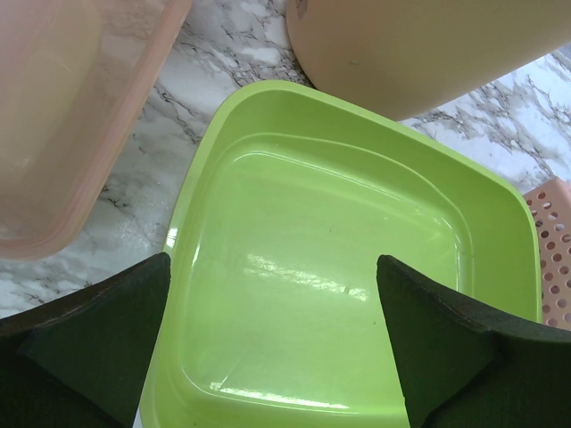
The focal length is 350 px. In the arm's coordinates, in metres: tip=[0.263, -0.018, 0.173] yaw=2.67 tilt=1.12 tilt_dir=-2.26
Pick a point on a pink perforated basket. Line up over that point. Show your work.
Pink perforated basket: at (550, 200)
Going straight down, the gripper lands at: (201, 276)
Error right in the image: about 0.362 m
Error up in the image: about 0.086 m
Image right, in the arm's axes = (cos(yaw), sin(yaw)) = (cos(2.67), sin(2.67)) = (-0.891, 0.454)
Image up, in the arm's axes = (-sin(yaw), cos(yaw)) = (-0.454, -0.891)
Move = error right * image right + error up * image up = 0.362 * (-0.891, 0.454) + 0.086 * (-0.454, -0.891) = (-0.362, 0.088) m
New position = tip + move = (0.263, -0.018) + (-0.362, 0.088) = (-0.099, 0.070) m
Length of the move = sqrt((-0.362)^2 + 0.088^2) = 0.373 m
Lined up before the move (within 0.02 m)? 0.373 >= 0.02, so no
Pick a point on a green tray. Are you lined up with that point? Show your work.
Green tray: at (306, 186)
Going straight down, the gripper lands at: (201, 276)
Error right in the image: about 0.096 m
Error up in the image: about 0.088 m
Image right, in the arm's axes = (cos(yaw), sin(yaw)) = (cos(2.67), sin(2.67)) = (-0.891, 0.454)
Image up, in the arm's axes = (-sin(yaw), cos(yaw)) = (-0.454, -0.891)
Move = error right * image right + error up * image up = 0.096 * (-0.891, 0.454) + 0.088 * (-0.454, -0.891) = (-0.125, -0.035) m
New position = tip + move = (0.263, -0.018) + (-0.125, -0.035) = (0.138, -0.053) m
Length of the move = sqrt((-0.125)^2 + (-0.035)^2) = 0.130 m
Lined up (within 0.02 m)? 0.130 >= 0.02, so no
